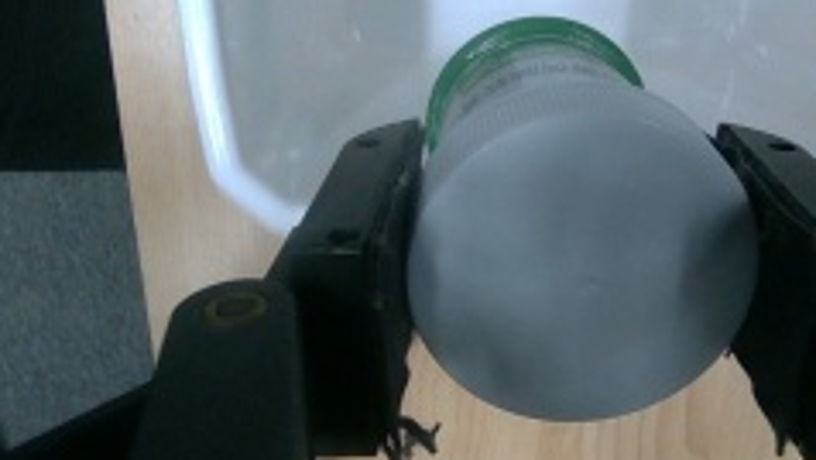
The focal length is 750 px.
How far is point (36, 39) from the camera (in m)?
0.302
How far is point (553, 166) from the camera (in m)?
0.080
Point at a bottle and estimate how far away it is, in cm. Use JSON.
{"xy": [581, 252], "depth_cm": 8.3}
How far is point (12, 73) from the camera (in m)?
0.306
